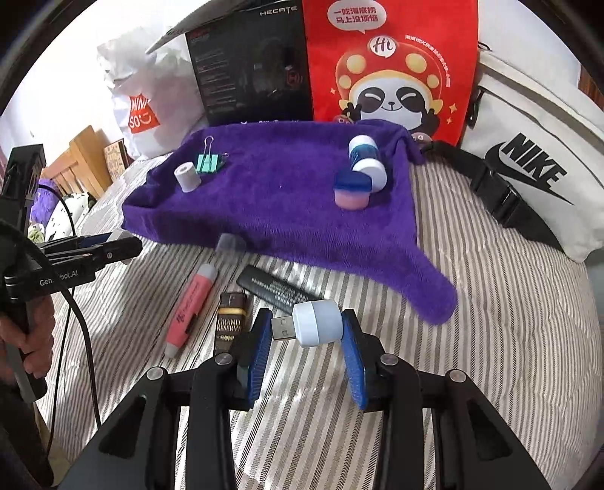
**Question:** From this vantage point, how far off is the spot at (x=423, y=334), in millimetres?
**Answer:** approx. 148 millimetres

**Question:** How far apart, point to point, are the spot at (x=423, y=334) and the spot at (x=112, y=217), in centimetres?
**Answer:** approx. 45.9 centimetres

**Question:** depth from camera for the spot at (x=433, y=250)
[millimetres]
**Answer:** approx. 192 millimetres

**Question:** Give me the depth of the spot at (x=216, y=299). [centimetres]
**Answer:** approx. 18.4 centimetres

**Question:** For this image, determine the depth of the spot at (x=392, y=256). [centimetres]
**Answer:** approx. 15.4 centimetres

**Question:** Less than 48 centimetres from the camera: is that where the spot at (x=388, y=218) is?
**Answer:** yes

